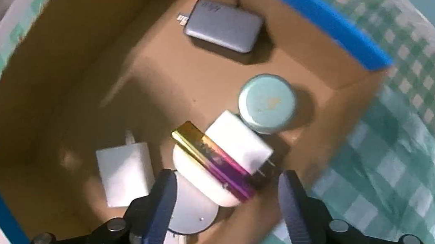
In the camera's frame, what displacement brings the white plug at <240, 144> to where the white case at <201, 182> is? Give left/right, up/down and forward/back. left 1.2 in, then down 1.2 in, then forward 0.0 in
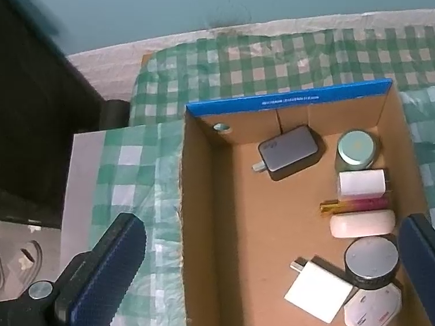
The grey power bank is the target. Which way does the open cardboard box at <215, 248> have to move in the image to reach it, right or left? right
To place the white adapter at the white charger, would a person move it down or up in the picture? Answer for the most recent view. up
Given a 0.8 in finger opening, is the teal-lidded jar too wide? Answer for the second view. yes
